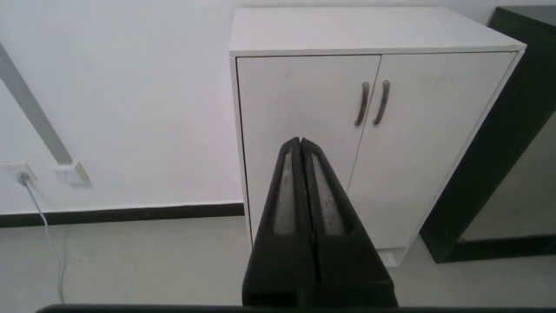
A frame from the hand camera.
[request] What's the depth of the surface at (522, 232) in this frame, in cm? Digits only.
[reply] 87.3
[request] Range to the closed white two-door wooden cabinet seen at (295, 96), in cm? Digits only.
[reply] 45.2
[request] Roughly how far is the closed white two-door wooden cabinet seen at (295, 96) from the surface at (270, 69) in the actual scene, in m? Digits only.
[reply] 0.062
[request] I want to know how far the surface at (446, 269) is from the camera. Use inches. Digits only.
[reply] 36.2
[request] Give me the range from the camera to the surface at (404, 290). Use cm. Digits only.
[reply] 86.3
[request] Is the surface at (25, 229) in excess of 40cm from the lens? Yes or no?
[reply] Yes
